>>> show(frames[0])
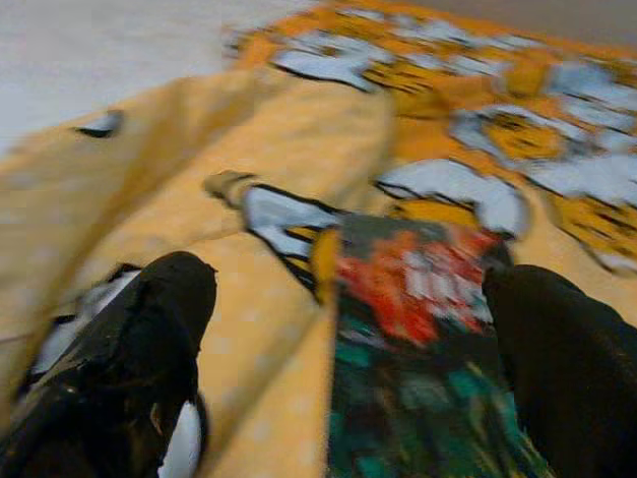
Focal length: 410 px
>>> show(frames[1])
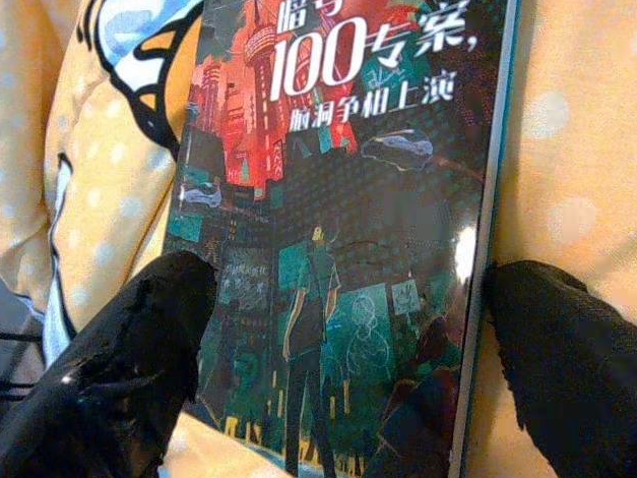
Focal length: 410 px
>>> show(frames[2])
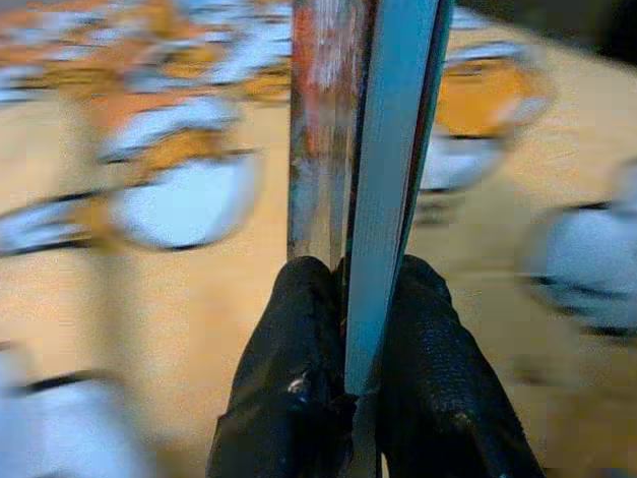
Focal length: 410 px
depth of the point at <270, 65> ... 53.0 centimeters.
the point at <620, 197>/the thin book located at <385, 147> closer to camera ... The thin book located at <385, 147>.
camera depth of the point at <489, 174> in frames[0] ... 44.4 centimeters.
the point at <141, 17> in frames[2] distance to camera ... 84.7 centimeters.
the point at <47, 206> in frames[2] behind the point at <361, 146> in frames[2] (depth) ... 26.7 centimeters.
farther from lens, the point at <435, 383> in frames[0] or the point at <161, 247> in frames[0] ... The point at <161, 247> in frames[0].
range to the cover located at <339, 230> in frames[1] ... 12.4 centimeters.
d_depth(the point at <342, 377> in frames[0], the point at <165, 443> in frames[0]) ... 17.3 centimeters.
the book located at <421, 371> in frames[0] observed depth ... 25.1 centimeters.
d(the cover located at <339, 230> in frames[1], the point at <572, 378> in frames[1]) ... 7.1 centimeters.
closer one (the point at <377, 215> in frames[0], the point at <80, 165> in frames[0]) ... The point at <80, 165> in frames[0].
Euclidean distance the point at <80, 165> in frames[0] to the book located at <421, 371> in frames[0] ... 26.3 centimeters.
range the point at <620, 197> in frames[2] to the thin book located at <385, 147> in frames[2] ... 32.1 centimeters.
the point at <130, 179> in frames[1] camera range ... 20.1 centimeters.
